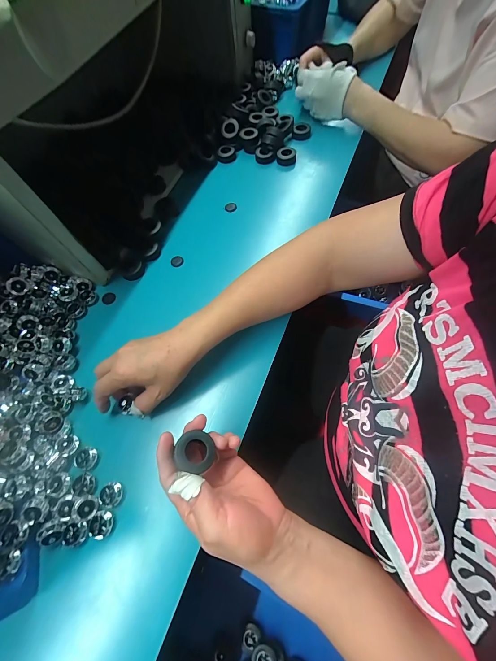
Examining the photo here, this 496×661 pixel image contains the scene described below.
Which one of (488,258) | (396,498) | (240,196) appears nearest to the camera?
(488,258)

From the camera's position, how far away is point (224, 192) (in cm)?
51.2

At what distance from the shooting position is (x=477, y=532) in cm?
15.9

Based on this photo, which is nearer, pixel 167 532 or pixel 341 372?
pixel 167 532

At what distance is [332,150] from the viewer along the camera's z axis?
22.70 inches

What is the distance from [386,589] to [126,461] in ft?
0.937

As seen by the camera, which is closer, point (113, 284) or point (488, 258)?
point (488, 258)

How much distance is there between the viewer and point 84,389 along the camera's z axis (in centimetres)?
36.6

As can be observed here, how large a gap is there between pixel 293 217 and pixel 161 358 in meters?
0.350

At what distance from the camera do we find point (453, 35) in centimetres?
51.3

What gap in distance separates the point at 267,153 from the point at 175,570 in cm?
67.4

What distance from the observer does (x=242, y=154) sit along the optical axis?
573 millimetres

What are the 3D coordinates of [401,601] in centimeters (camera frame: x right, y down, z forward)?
(12.2, 21.6, 21.5)

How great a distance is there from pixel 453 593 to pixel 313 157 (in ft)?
2.138

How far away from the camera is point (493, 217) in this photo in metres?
0.187

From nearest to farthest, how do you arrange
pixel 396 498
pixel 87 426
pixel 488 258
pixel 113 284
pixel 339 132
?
pixel 488 258 → pixel 396 498 → pixel 87 426 → pixel 113 284 → pixel 339 132

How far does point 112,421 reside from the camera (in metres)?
0.346

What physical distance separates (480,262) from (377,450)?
0.590ft

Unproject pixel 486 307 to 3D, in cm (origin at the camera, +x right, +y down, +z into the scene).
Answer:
(15.3, -1.5, 17.4)

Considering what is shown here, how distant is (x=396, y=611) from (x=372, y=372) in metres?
0.187

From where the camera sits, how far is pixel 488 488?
156mm

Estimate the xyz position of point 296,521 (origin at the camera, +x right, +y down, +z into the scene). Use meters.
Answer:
(0.046, 0.181, 0.256)
